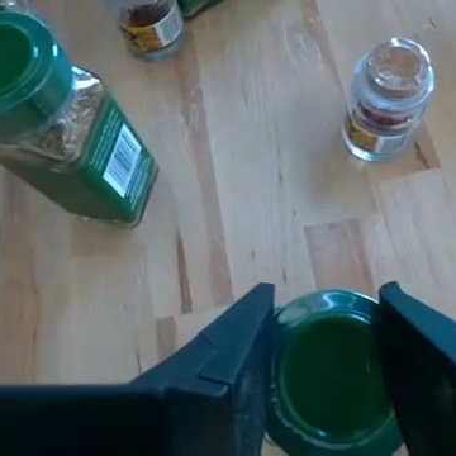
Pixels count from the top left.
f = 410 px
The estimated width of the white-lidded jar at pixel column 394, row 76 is 37 mm.
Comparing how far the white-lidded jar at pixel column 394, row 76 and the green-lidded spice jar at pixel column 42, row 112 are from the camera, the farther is the white-lidded jar.
